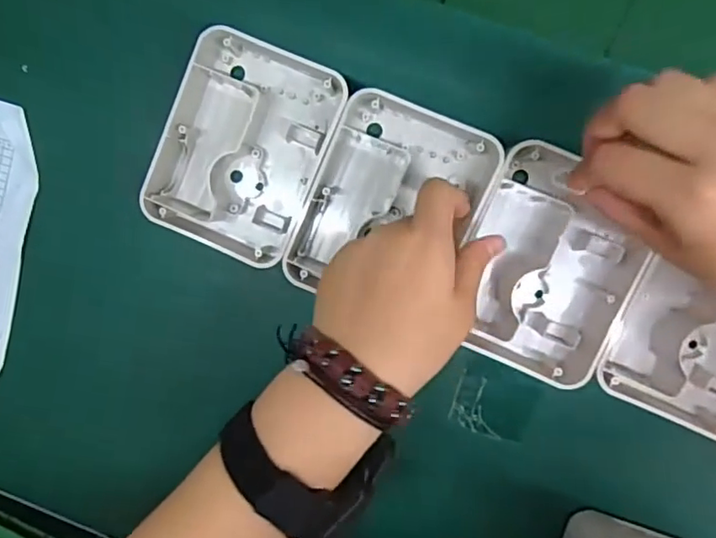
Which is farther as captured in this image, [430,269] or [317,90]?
[317,90]

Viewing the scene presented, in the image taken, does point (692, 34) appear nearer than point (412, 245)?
No

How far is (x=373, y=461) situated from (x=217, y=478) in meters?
0.078

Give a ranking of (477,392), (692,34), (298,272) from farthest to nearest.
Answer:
(692,34)
(477,392)
(298,272)

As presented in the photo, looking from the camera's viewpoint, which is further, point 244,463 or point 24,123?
point 24,123

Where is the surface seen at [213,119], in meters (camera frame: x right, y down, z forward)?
(-0.098, -0.101, 0.375)

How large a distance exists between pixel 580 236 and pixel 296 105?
0.653ft

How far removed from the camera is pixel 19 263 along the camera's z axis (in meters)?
0.395

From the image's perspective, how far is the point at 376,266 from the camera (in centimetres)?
27.4

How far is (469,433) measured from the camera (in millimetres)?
405

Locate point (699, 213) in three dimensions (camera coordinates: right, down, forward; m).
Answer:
(0.132, -0.022, 0.235)

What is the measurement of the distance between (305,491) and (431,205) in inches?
5.70

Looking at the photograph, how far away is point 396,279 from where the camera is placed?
0.269m

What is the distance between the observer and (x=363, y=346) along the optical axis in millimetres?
267

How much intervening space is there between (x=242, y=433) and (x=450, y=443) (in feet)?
0.623

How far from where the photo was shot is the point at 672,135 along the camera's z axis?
9.46 inches

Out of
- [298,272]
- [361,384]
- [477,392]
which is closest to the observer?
[361,384]

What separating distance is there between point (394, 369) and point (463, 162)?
0.163 meters

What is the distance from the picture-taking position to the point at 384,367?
0.871 feet

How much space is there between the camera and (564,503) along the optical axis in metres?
0.408

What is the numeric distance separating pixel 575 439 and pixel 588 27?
0.338 meters

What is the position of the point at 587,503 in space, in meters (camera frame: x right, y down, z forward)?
(0.152, 0.157, 0.403)

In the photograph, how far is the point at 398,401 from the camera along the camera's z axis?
0.832 ft
